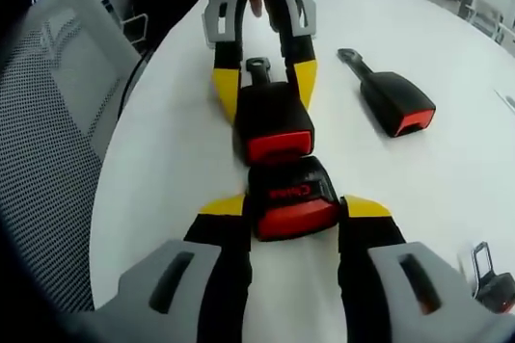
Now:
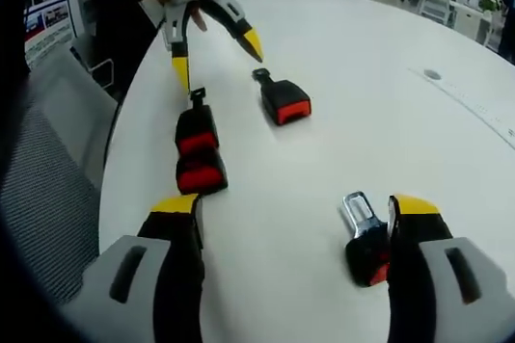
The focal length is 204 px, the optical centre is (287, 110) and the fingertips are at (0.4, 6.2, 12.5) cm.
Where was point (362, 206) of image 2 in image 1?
[484, 257]
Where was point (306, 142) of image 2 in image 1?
[424, 162]
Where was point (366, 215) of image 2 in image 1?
[488, 268]
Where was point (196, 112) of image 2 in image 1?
[268, 94]
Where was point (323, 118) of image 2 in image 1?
[438, 134]
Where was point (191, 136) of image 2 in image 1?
[270, 132]
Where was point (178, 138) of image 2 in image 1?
[244, 129]
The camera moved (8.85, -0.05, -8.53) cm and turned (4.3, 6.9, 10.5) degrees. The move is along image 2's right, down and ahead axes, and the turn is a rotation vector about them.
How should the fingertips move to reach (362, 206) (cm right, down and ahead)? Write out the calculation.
In image 1: (484, 257)
Lens distortion: too large to triangulate
Depth by eye ≈ 16.5 cm
Right of the camera ≈ 6.9 cm
Down from the camera ≈ 8.9 cm
Offset = (right, down, depth) − fingertips = (6.9, 8.9, 16.5) − (0.4, 6.2, 12.5) = (6.5, 2.7, 4.0) cm
Between the fingers? no
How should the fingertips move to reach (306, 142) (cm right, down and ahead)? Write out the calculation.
In image 1: (424, 162)
Lens distortion: too large to triangulate
Depth by eye ≈ 24.0 cm
Right of the camera = (x − centre x) × depth ÷ focal length = (306 − 287) × 24.0 ÷ 204 = 2.2 cm
Down from the camera = (y − centre y) × depth ÷ focal length = (142 − 110) × 24.0 ÷ 204 = 3.8 cm
Offset = (right, down, depth) − fingertips = (2.2, 3.8, 24.0) − (0.4, 6.2, 12.5) = (1.8, -2.4, 11.5) cm
Between the fingers? no
